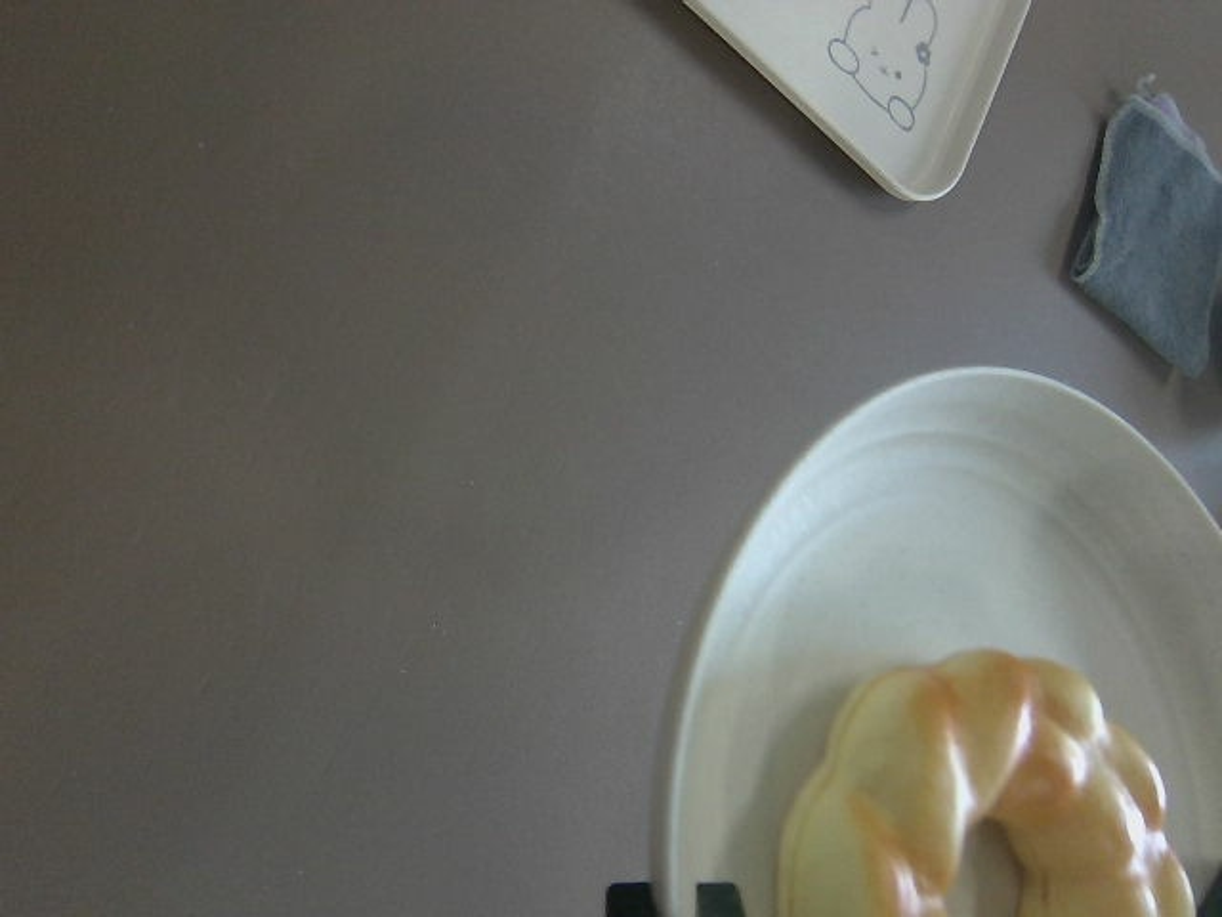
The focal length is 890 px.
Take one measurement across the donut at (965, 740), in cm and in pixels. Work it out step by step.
Physical span ≈ 7.6 cm
Edge pixels: (804, 783), (1161, 783)
Span in pixels = 1161 − 804 = 357 px
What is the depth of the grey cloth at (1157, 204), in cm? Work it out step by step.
Physical span ≈ 13.3 cm
Edge pixels: (1136, 333), (1174, 105)
Span in pixels = √((1174 − 1136)² + (333 − 105)²) = 231 px
Distance from the camera = focal length × physical span ÷ span in pixels = 890 × 13.3 ÷ 231 = 51.2 cm
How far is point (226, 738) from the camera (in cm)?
28.9
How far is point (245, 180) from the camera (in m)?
0.28
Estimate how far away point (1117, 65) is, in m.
0.50
